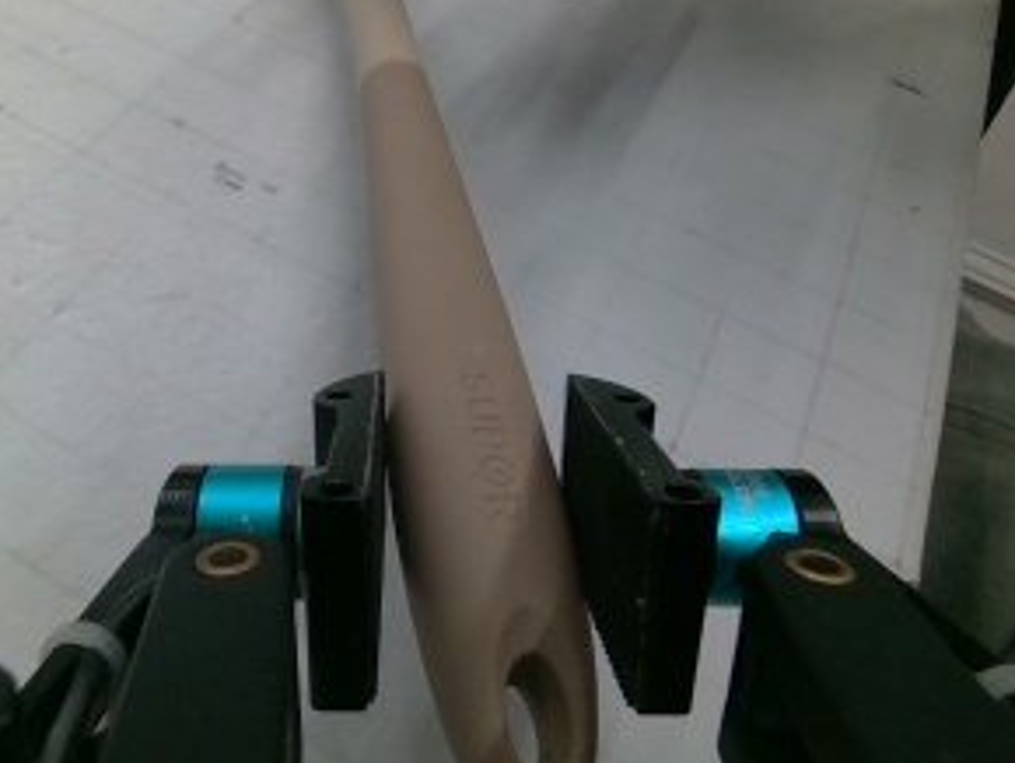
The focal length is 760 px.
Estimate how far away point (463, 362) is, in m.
0.09
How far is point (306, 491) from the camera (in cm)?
7.1
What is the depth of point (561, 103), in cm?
19.9
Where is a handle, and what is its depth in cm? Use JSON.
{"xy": [477, 498], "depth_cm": 8.2}
